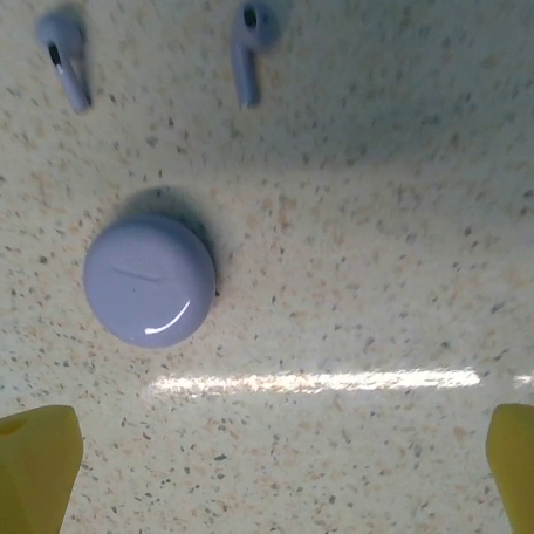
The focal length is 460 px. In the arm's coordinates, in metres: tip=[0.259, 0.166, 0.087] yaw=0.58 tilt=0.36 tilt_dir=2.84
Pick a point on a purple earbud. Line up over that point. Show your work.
Purple earbud: pixel (254, 27)
Spot straight below the gripper: (329, 315)
Offset right in the picture ≈ -0.021 m
Offset up in the picture ≈ 0.094 m
Picture right, in the arm's axes = (cos(yaw), sin(yaw)) = (cos(0.58), sin(0.58)) = (0.836, 0.548)
Picture up, in the arm's axes = (-sin(yaw), cos(yaw)) = (-0.548, 0.836)
Move = offset right * picture right + offset up * picture up = -0.021 * (0.836, 0.548) + 0.094 * (-0.548, 0.836) = (-0.069, 0.067) m
New position = tip + move = (0.259, 0.166) + (-0.069, 0.067) = (0.190, 0.233) m
Length of the move = sqrt((-0.069)^2 + 0.067^2) = 0.096 m
Already lined up (within 0.02 m)? 0.096 >= 0.02, so no
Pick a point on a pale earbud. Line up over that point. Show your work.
Pale earbud: pixel (59, 31)
Spot straight below the gripper: (329, 315)
Offset right in the picture ≈ -0.091 m
Offset up in the picture ≈ 0.100 m
Picture right, in the arm's axes = (cos(yaw), sin(yaw)) = (cos(0.58), sin(0.58)) = (0.836, 0.548)
Picture up, in the arm's axes = (-sin(yaw), cos(yaw)) = (-0.548, 0.836)
Move = offset right * picture right + offset up * picture up = -0.091 * (0.836, 0.548) + 0.100 * (-0.548, 0.836) = (-0.131, 0.034) m
New position = tip + move = (0.259, 0.166) + (-0.131, 0.034) = (0.128, 0.200) m
Length of the move = sqrt((-0.131)^2 + 0.034^2) = 0.135 m
Already lined up (within 0.02 m)? 0.135 >= 0.02, so no
